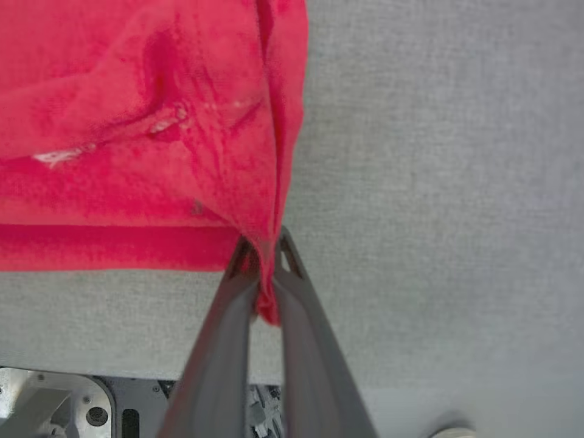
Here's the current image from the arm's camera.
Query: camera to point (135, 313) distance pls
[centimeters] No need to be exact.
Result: 14 cm
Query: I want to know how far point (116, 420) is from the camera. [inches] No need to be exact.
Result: 14 in
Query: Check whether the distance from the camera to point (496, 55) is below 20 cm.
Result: yes
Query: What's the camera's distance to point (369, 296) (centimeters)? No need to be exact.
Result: 15 cm
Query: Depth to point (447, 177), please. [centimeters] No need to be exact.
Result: 14 cm
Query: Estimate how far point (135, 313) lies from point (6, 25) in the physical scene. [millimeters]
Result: 133 mm
